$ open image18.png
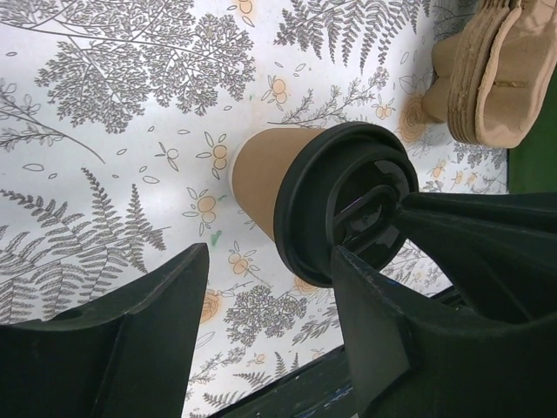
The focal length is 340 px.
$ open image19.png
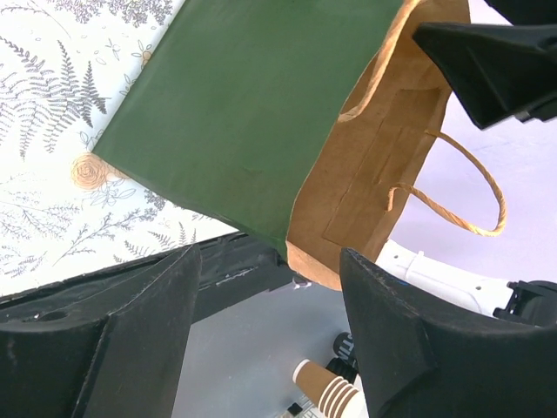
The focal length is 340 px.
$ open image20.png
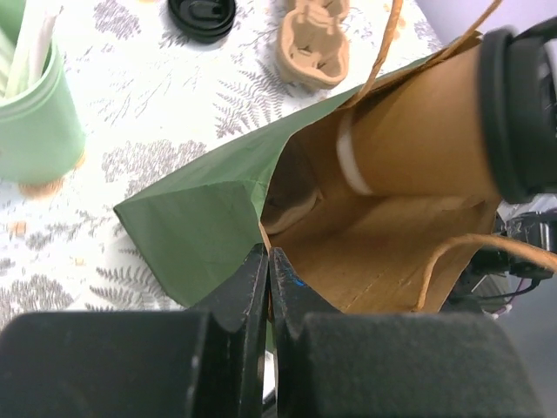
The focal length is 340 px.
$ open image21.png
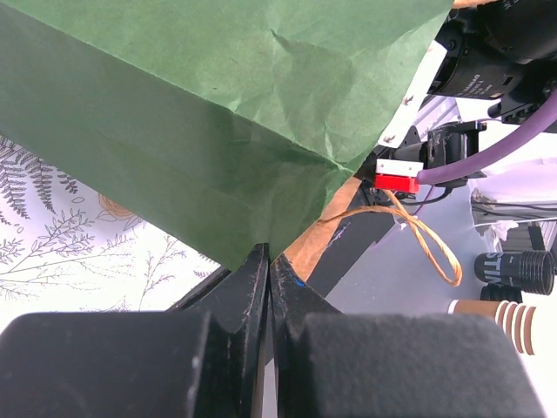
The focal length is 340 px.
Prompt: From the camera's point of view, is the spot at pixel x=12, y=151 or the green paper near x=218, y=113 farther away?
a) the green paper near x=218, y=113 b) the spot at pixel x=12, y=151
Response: b) the spot at pixel x=12, y=151

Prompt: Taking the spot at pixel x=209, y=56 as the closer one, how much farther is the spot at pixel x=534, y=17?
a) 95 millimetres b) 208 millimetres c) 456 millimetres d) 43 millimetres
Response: d) 43 millimetres

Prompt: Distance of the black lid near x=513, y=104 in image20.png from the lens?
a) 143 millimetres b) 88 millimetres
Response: a) 143 millimetres

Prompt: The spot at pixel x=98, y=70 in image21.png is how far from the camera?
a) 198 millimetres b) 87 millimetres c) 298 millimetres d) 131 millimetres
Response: d) 131 millimetres

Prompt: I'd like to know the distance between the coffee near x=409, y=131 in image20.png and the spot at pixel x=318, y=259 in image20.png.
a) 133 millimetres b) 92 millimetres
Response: a) 133 millimetres

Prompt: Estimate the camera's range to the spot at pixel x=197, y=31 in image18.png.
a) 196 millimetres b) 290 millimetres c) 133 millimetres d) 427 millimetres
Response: a) 196 millimetres

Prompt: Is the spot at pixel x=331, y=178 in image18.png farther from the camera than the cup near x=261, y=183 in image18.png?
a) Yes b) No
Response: b) No

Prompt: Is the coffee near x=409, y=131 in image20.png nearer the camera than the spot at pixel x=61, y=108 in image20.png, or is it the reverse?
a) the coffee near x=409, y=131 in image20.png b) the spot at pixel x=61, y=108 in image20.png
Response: a) the coffee near x=409, y=131 in image20.png

